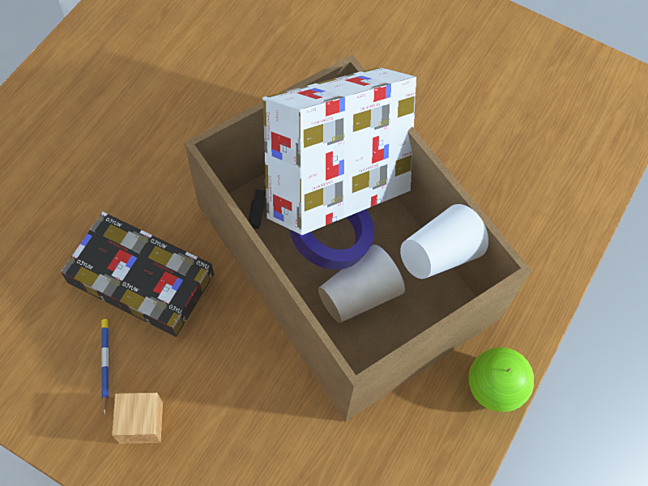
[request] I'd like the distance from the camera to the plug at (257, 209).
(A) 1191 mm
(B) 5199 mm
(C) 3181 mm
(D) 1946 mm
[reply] A
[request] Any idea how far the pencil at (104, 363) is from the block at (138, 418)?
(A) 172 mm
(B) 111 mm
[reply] B
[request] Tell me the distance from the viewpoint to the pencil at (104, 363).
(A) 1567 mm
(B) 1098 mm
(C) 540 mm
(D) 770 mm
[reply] B
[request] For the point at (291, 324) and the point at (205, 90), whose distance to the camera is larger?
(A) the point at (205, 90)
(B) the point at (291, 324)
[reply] A
